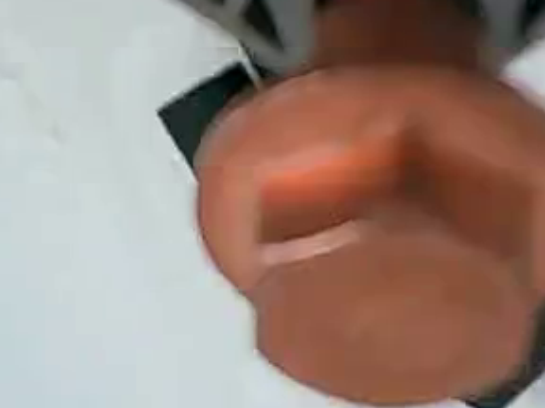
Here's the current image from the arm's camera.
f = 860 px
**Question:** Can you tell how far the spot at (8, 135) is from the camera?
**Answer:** 31.4 centimeters.

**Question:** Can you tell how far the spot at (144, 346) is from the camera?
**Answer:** 33.8 centimeters.

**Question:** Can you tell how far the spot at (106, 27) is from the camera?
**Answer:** 31.4 centimeters.

